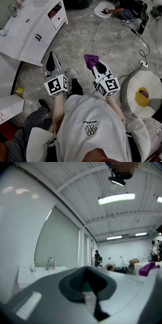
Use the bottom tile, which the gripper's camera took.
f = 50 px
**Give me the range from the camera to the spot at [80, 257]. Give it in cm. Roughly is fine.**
197 cm

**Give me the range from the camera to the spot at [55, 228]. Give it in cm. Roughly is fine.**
129 cm

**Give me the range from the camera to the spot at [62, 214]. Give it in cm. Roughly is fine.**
155 cm

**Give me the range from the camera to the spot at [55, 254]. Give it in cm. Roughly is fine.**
118 cm

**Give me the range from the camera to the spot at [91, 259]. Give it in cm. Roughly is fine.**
285 cm

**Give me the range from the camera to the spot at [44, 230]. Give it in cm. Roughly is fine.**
99 cm

